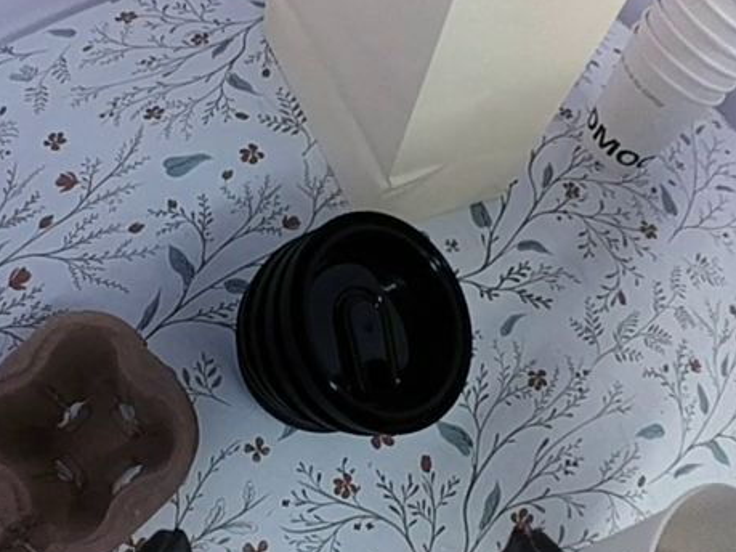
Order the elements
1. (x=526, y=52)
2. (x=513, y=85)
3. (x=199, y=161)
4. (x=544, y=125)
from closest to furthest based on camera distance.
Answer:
1. (x=526, y=52)
2. (x=513, y=85)
3. (x=544, y=125)
4. (x=199, y=161)

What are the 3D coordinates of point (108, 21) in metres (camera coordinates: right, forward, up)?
(-0.219, 0.395, 0.218)

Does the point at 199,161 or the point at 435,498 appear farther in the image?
the point at 199,161

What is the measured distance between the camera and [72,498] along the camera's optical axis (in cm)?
22.8

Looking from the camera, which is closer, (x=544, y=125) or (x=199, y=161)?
(x=544, y=125)

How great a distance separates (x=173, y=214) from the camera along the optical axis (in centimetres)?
32.4

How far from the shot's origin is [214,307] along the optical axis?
30.3 cm

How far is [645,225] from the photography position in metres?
0.41

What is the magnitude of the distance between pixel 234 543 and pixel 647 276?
0.34 meters

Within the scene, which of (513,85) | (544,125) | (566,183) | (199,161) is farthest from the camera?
(566,183)

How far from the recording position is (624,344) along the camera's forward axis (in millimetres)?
350

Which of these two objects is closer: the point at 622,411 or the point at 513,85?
the point at 513,85

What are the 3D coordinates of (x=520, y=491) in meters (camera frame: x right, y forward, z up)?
(0.088, 0.289, -0.123)

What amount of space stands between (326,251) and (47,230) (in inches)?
8.13

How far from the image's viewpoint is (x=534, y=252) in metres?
0.37

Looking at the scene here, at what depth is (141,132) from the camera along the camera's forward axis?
348 mm

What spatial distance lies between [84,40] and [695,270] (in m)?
0.54

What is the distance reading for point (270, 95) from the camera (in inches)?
15.21

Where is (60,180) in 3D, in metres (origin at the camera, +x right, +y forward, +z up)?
(-0.203, 0.318, 0.064)

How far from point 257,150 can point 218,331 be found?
5.23 inches

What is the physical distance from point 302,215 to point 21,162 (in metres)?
0.20

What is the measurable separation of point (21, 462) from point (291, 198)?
0.22m

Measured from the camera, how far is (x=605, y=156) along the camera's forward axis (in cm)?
41.9
